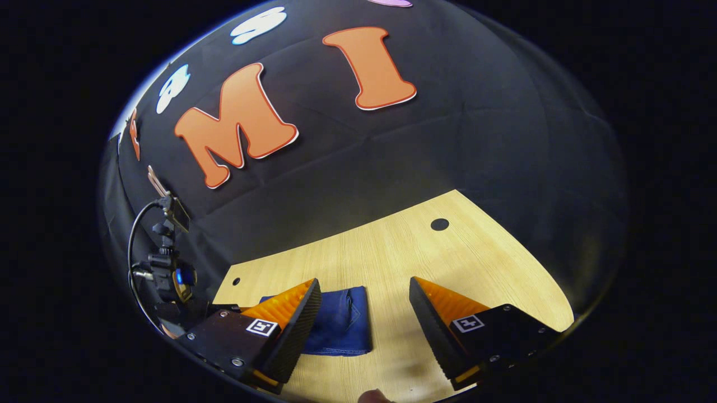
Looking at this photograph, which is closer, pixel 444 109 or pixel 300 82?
pixel 300 82

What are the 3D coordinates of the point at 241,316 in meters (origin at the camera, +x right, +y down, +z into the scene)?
(-0.068, 0.072, 0.067)

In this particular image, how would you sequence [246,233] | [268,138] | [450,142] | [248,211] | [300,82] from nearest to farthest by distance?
[300,82], [268,138], [450,142], [248,211], [246,233]

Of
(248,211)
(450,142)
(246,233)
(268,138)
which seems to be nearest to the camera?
(268,138)

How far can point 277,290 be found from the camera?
0.45 m

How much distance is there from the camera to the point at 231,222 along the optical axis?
50.7 cm

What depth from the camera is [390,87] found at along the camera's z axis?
320 mm

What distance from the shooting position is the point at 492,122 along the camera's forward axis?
37.3 cm

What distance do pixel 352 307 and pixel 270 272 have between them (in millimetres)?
379

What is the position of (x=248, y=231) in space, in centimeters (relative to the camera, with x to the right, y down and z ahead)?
(-39.4, 10.2, 54.3)

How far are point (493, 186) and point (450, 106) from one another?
1.113 feet

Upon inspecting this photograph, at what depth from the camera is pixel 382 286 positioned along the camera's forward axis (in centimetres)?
35.5

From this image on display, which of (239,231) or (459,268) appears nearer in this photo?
(459,268)

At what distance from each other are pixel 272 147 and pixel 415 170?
382 millimetres

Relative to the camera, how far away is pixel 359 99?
33.3 cm

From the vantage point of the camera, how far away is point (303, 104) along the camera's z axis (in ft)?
1.06

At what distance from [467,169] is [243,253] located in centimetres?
92.0

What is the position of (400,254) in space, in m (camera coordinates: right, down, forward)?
(0.102, 0.137, 0.425)

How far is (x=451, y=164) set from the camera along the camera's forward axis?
472 mm

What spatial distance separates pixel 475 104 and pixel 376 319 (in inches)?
25.54

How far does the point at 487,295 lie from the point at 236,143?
0.67 m

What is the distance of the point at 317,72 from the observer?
280 millimetres

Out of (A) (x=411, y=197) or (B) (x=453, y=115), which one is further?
(A) (x=411, y=197)
